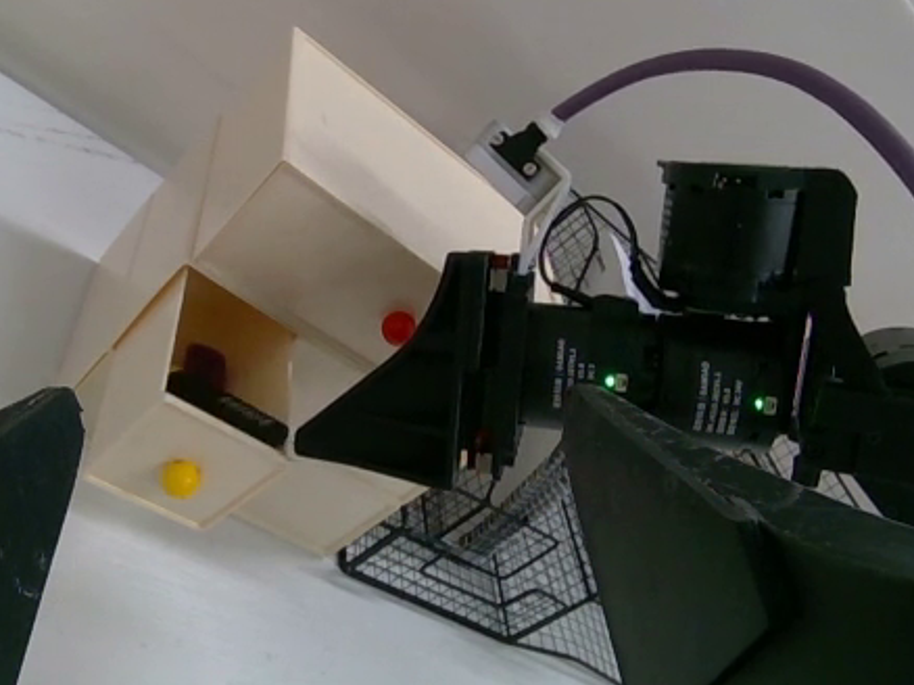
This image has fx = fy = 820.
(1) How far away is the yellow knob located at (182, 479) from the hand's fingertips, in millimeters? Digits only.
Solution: 254
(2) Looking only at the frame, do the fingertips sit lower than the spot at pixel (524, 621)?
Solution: no
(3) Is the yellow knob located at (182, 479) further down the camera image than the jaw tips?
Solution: yes
